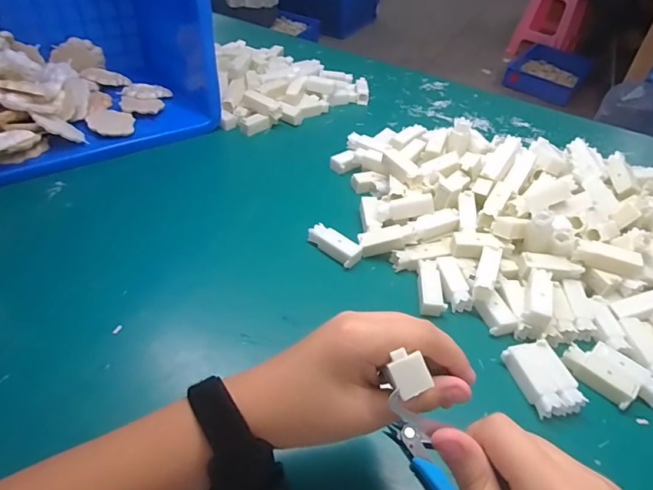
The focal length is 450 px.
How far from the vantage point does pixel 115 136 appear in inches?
23.45

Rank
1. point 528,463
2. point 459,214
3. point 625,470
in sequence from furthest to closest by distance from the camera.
point 459,214 → point 625,470 → point 528,463

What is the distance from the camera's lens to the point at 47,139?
56.3cm

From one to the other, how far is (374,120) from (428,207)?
29.3cm

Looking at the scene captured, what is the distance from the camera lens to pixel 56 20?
0.673 meters

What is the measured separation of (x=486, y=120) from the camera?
2.496ft

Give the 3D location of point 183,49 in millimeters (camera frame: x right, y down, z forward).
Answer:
(-223, -306, 703)

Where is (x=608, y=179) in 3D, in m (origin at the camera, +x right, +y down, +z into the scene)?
(0.352, -0.081, 0.548)

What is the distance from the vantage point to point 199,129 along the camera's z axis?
0.656 metres

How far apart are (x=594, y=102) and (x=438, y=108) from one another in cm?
212.9

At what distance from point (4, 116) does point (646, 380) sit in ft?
2.387

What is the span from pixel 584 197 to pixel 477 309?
0.604ft

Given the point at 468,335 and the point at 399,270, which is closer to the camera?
the point at 468,335

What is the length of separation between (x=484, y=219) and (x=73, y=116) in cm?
53.8

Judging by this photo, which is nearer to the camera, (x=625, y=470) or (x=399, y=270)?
(x=625, y=470)

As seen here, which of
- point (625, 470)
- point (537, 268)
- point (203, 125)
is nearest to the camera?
point (625, 470)

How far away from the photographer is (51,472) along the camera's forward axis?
251 mm

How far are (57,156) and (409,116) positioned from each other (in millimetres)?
525

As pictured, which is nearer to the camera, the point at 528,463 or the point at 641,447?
the point at 528,463

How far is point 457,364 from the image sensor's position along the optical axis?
0.830 ft

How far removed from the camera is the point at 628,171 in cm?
53.8

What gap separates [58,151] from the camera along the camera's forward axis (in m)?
0.574

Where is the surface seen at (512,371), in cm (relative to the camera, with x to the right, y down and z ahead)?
(16.6, 11.3, 39.5)
